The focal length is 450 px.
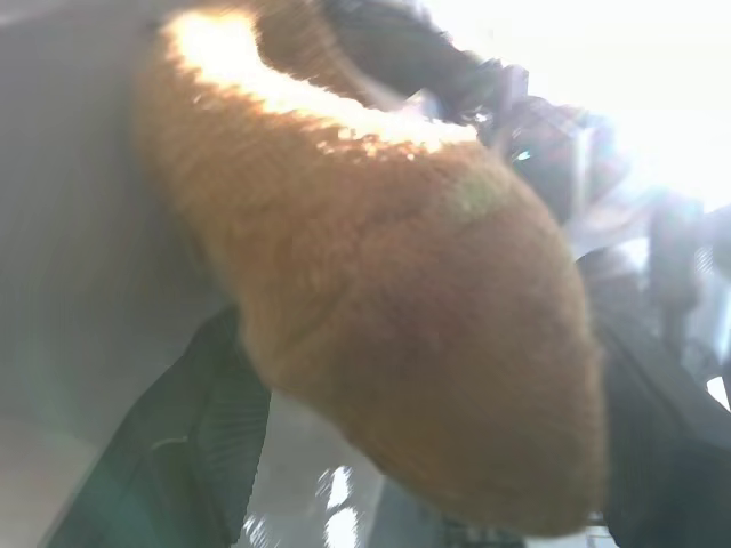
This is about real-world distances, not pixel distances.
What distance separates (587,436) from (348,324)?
0.04 m

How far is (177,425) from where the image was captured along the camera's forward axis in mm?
60

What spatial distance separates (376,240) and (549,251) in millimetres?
24

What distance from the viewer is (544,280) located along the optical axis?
59 mm

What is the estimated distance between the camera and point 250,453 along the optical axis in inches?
3.03

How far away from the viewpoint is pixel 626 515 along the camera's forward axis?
64 mm

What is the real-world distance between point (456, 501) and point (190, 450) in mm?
37

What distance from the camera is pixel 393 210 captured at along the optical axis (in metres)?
0.06

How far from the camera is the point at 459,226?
0.186 feet

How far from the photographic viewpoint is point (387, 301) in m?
0.06

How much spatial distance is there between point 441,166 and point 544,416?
0.04m

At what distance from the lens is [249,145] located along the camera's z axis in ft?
0.21

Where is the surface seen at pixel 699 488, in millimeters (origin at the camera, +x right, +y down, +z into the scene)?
(43, 28, 58)

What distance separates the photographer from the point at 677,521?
6.1 cm

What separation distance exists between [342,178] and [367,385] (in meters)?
0.03

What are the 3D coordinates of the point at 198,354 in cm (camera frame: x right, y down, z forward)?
(-2.5, 1.2, 6.8)

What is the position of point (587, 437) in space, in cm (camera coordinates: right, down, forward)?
(3.1, 2.2, 6.2)
